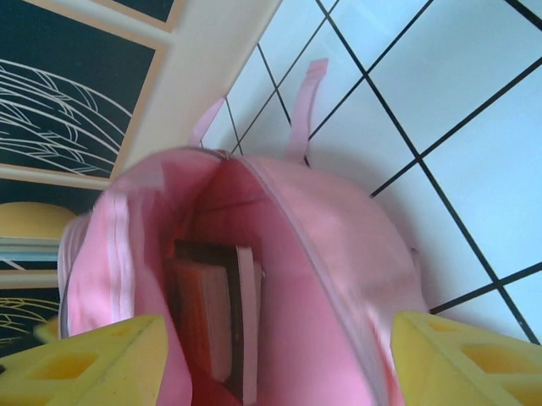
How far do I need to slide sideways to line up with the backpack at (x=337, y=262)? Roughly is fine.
4 cm to the right
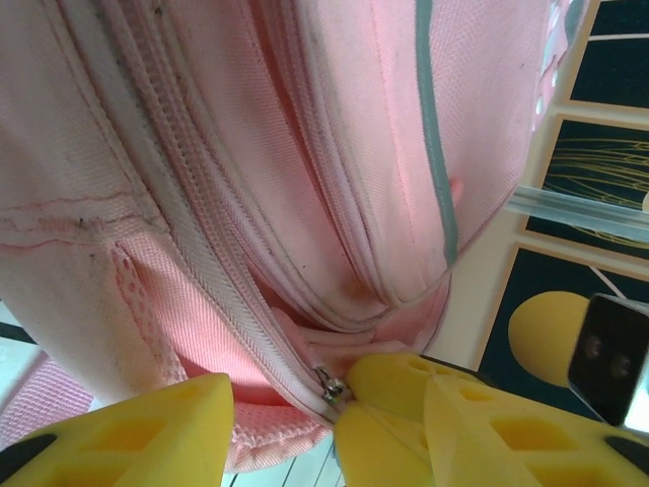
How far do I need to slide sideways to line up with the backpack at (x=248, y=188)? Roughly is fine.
2 cm to the left
